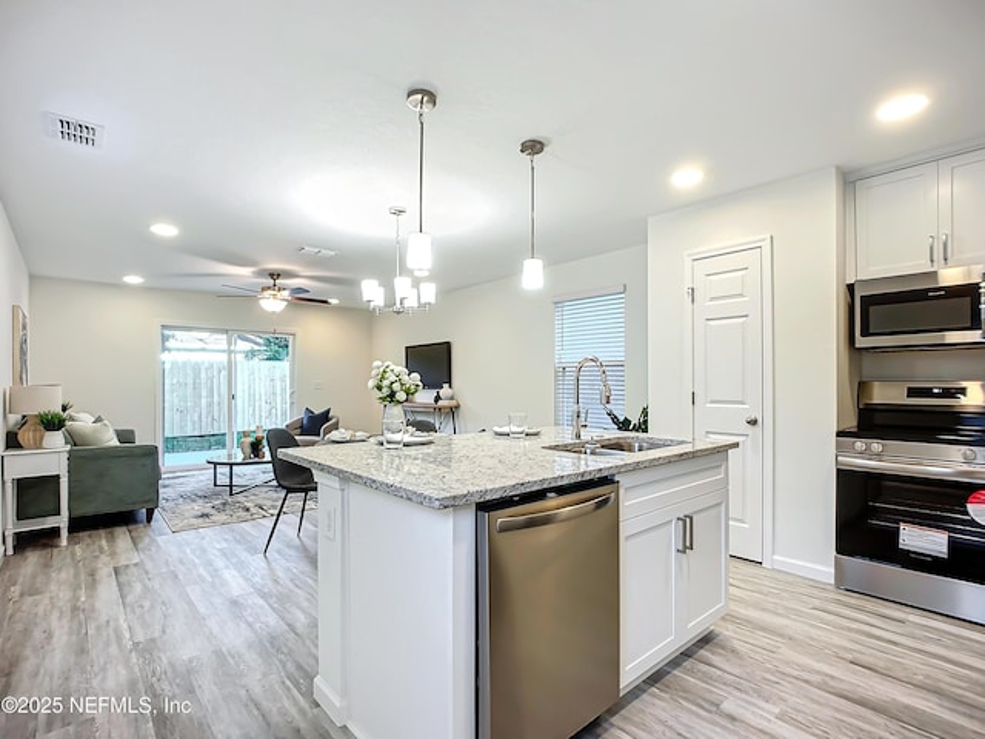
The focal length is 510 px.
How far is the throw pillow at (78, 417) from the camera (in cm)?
515.2
